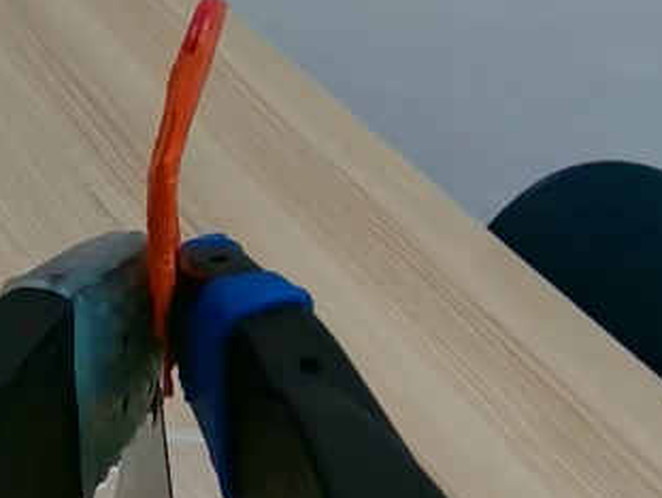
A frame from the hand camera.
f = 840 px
Let me know the depth of point 426,369. Answer: 0.412 m.
Is the distance from the camera to point 394,135 greater than the distance to point 224,343? Return a boolean. Answer: True
Could you figure out which of point 177,330 and point 418,294 is farther away? Answer: Point 418,294.
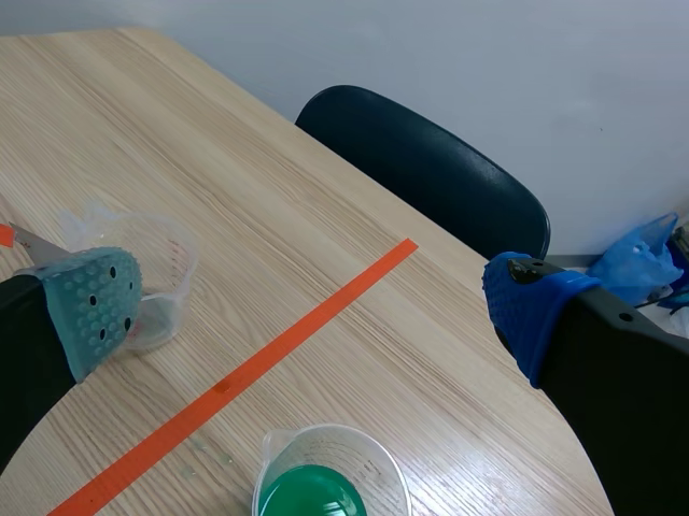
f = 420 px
Let me know the depth of point 312,182. Answer: 0.587 m.
Is the distance from the camera to point 88,349 greater than the distance to point 558,256? Return a boolean. Answer: False
Could you figure out which of point 118,84 and point 97,321 is farther away? Answer: Point 118,84.
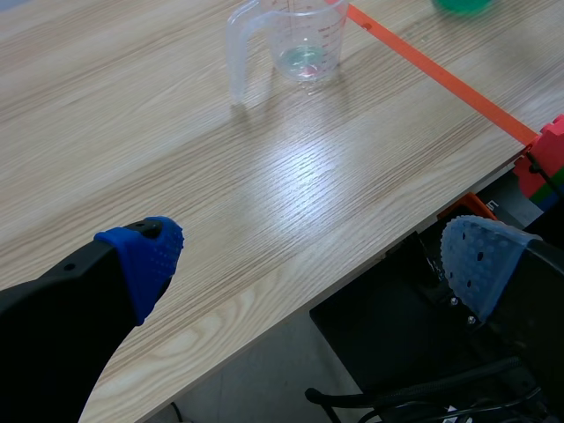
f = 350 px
Let me know the depth of point 73,140. Answer: 0.367 m.
Is the distance from the camera to point 469,93 greater than the distance to point 389,368? Return a boolean. Answer: False
Could you figure out which of point 180,353 and point 330,166 is farther away? Answer: Point 330,166.
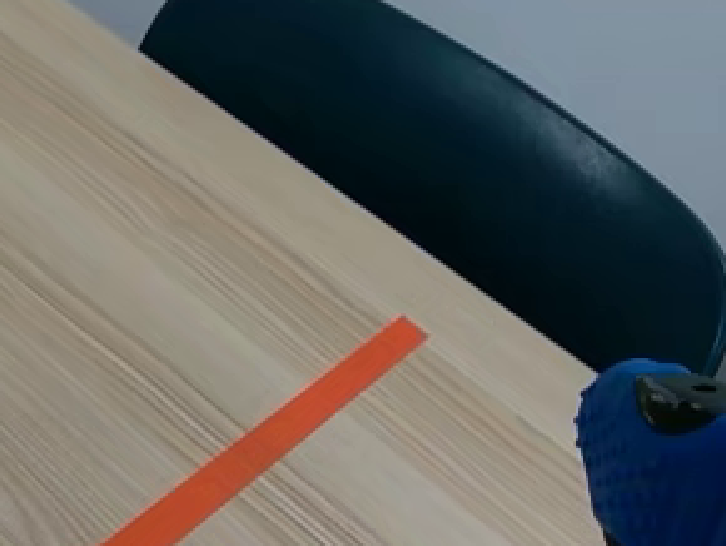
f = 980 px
Let me know the depth of point 141,83. Answer: 0.650 m.
Is the distance from the camera to point 294,409 greater than the distance to point 374,211? Return a boolean. Answer: False
Could you figure out which of point 554,539 and point 118,116 is farther away? Answer: Point 118,116.
